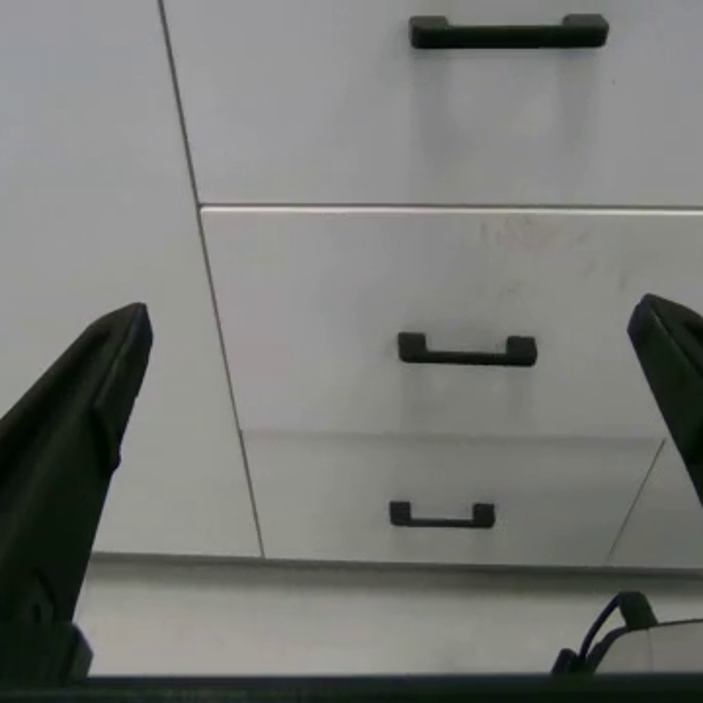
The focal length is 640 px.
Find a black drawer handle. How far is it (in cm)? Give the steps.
Location: (578, 32)
Edges: (411, 31), (608, 31)
Apparent size = 608 - 411 = 197 px
Real size ≈ 10.5 cm
Distance = focal length * real size / apparent size = 640 * 10.5 / 197 = 34.1 cm
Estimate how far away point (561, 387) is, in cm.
53.3
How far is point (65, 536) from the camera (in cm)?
9.0
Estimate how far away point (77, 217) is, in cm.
43.5
